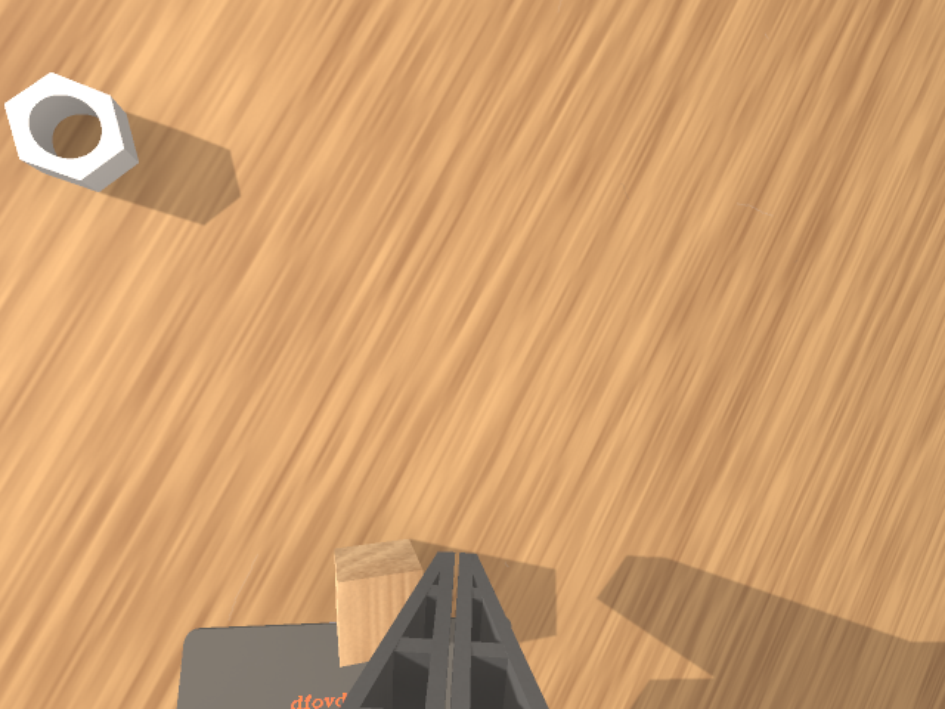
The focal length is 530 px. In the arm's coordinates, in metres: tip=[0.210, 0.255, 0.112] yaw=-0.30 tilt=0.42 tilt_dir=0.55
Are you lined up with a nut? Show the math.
Nut: at (58, 105)
Spot straight below the gripper: (429, 534)
Gap right in the picture ≈ -0.089 m
Gap up in the picture ≈ 0.098 m
Picture right, in the arm's axes = (cos(yaw), sin(yaw)) = (cos(-0.30), sin(-0.30)) = (0.955, -0.296)
Picture up, in the arm's axes = (-sin(yaw), cos(yaw)) = (0.296, 0.955)
Move = gap right × picture right + gap up × picture up = -0.089 × (0.955, -0.296) + 0.098 × (0.296, 0.955) = (-0.056, 0.120) m
Goal = tip + move = (0.210, 0.255) + (-0.056, 0.120) = (0.154, 0.375) m
Distance to move = √((-0.056)² + 0.120²) = 0.132 m
Lined up (within 0.02 m)? 0.132 ≥ 0.02, so no
